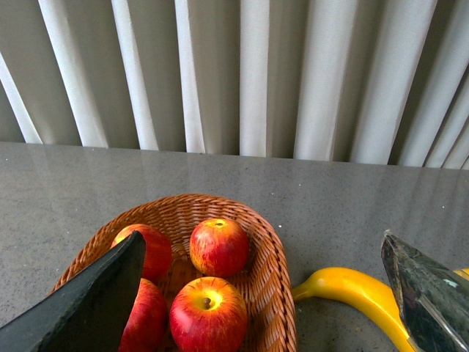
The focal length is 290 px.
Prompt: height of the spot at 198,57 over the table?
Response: Approx. 0.227 m.

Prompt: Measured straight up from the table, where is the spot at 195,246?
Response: Approx. 0.069 m.

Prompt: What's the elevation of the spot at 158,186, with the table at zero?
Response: Approx. 0.000 m.

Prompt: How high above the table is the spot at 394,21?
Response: Approx. 0.293 m.

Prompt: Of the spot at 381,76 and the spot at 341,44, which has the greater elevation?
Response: The spot at 341,44.

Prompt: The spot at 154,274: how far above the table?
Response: Approx. 0.058 m.

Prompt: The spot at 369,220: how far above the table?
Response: Approx. 0.000 m.

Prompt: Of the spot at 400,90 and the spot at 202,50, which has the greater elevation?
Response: The spot at 202,50.

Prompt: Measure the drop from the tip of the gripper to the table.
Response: Approx. 0.247 m.

